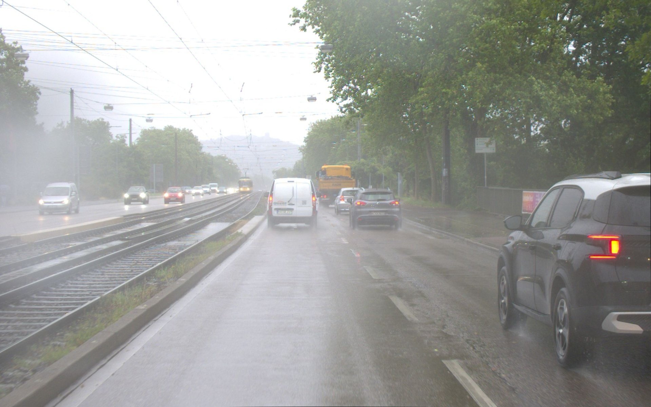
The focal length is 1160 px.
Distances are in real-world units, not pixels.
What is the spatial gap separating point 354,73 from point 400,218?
2359 cm

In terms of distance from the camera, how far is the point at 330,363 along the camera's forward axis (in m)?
9.77

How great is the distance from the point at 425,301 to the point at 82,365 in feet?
22.9

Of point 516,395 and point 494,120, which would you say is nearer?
point 516,395

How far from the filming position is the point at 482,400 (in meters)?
8.17

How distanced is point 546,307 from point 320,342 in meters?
3.02

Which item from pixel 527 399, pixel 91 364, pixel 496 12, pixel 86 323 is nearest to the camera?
pixel 527 399

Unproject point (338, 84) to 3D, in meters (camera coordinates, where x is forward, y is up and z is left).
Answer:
(63.97, 6.29, -0.86)

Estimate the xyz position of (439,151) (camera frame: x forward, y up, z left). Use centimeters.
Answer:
(7300, 297, -733)

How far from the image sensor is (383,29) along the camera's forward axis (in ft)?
183

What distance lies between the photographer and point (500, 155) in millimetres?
63464

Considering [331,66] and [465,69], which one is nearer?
[465,69]

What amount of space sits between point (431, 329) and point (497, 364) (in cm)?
214

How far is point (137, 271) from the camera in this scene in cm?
2229

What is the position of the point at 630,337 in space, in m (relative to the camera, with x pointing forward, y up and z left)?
(8.38, -0.99, -2.21)

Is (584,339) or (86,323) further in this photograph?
(86,323)

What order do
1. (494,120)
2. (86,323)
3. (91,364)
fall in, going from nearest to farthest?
(91,364) → (86,323) → (494,120)

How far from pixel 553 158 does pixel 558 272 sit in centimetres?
4918

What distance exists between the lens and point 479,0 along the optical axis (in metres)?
51.0

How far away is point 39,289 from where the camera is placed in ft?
60.0

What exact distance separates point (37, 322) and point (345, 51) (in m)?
47.4

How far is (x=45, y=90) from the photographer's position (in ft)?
247

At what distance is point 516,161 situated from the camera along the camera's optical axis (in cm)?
5685
